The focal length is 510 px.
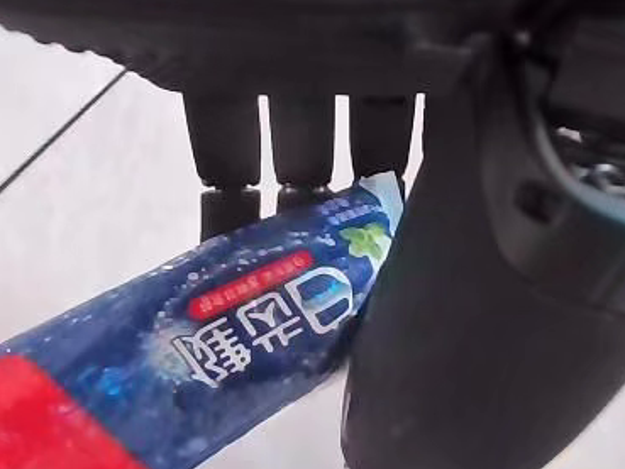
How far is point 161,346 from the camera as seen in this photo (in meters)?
0.093

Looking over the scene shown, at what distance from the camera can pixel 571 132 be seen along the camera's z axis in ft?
0.160

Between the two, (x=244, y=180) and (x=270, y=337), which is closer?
(x=270, y=337)

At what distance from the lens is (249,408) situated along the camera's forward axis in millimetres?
95

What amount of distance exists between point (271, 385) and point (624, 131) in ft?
0.238

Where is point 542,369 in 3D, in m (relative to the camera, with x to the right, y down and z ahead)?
(0.028, 0.016, 0.058)

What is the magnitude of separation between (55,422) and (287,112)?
0.077 meters

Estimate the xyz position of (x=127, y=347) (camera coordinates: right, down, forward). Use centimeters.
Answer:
(-3.2, 2.0, 9.2)

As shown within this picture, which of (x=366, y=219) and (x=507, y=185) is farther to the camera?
(x=366, y=219)

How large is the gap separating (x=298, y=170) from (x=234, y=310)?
0.048m

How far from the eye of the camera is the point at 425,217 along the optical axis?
0.196ft

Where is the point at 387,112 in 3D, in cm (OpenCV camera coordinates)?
(1.8, -2.9, 11.7)

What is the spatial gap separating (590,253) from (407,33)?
2.9cm

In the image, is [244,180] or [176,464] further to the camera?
[244,180]

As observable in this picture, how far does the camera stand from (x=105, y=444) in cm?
8.7

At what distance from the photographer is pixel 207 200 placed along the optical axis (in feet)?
0.467

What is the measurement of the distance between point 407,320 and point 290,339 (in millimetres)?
35

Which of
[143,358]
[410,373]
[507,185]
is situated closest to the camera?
[507,185]

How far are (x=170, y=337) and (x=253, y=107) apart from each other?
5.9 centimetres

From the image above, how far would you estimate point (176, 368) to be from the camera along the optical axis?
0.092 meters

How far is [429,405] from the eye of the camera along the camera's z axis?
0.071 meters

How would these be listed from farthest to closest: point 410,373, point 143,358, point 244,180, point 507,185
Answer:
point 244,180 → point 143,358 → point 410,373 → point 507,185

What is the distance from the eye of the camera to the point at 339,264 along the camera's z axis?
10.2 cm
